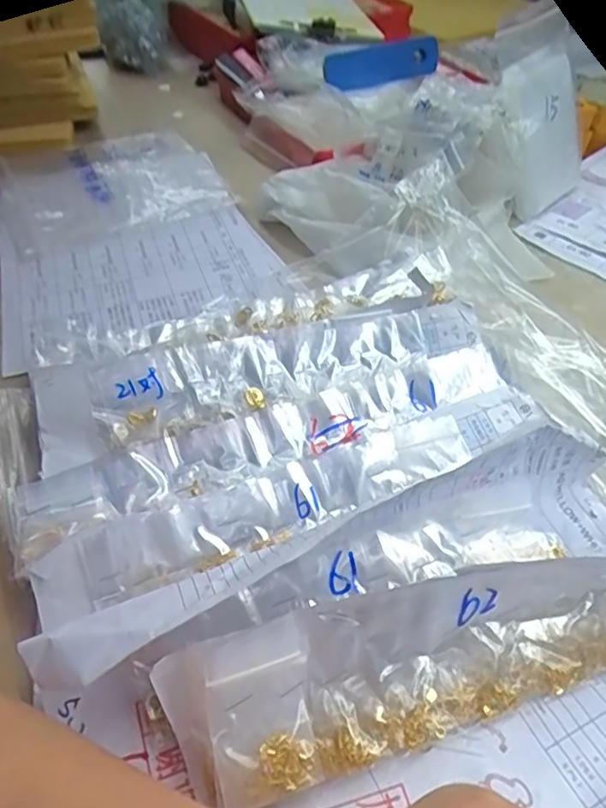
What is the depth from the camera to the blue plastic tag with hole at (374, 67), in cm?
64.3
